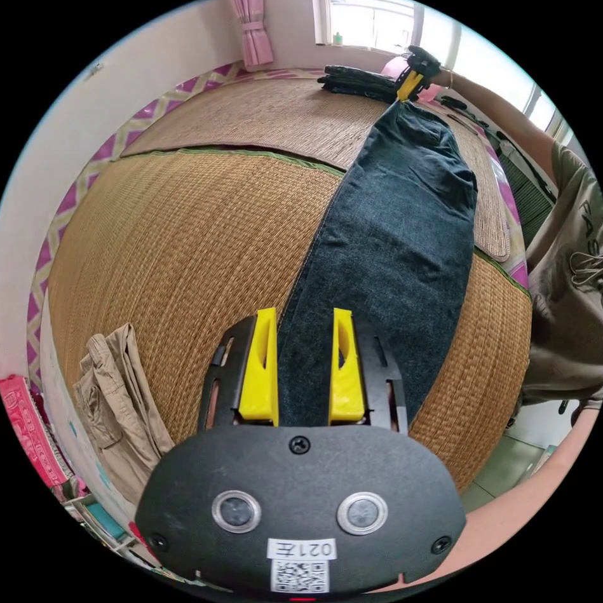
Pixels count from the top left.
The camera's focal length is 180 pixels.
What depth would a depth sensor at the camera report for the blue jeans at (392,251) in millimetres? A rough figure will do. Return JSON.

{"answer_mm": 220}

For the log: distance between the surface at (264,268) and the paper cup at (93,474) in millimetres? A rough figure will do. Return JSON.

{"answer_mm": null}

